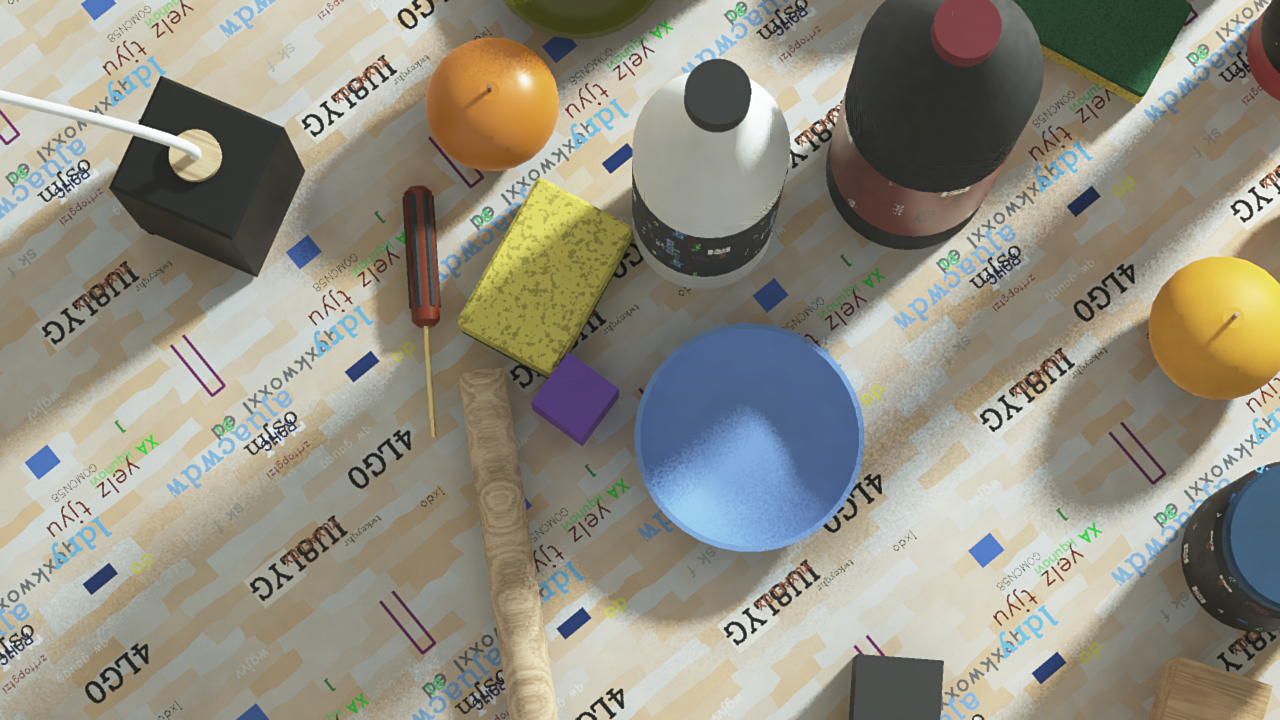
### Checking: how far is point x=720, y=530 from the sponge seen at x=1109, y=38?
1.1 ft

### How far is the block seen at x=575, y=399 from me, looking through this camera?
5.5 ft

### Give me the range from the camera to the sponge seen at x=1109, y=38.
5.6 ft

